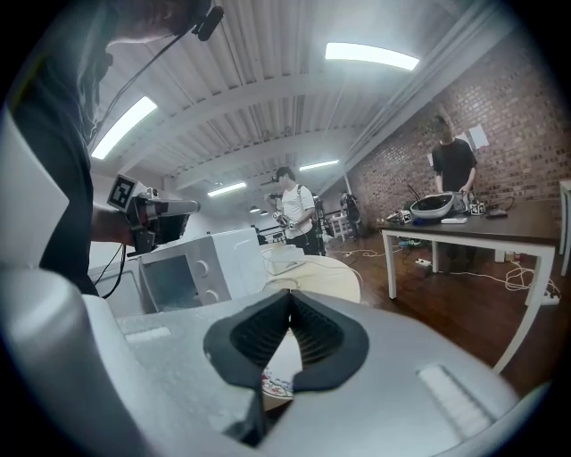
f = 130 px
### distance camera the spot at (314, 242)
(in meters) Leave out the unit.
1.519

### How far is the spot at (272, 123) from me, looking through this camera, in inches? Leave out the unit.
88.9

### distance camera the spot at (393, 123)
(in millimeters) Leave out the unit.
2000

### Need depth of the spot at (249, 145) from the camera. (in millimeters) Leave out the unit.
2802

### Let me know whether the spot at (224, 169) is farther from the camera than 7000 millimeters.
No.

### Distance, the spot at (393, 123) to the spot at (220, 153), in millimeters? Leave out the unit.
3875

